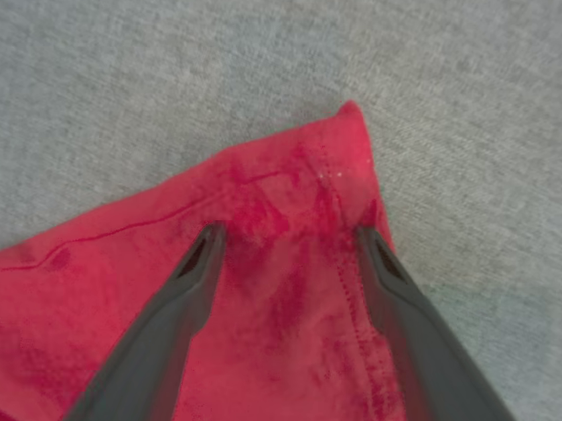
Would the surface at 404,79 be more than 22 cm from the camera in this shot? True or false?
False

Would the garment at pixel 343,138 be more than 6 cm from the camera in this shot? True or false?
True

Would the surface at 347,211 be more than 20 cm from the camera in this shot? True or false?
False

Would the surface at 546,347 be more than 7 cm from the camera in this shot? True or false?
True

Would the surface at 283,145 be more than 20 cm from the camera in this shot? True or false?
False

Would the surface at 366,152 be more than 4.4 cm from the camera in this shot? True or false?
True

